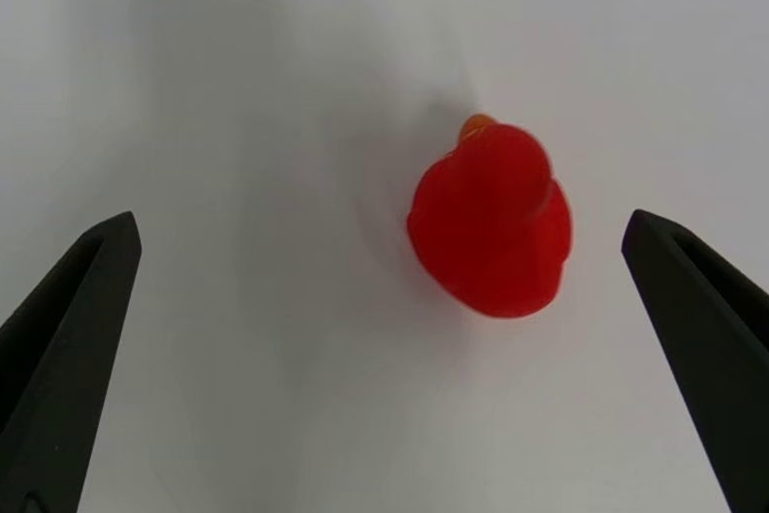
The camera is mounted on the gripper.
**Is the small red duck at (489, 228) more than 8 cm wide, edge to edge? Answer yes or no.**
No.

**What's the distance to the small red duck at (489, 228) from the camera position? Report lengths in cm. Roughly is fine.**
16 cm.

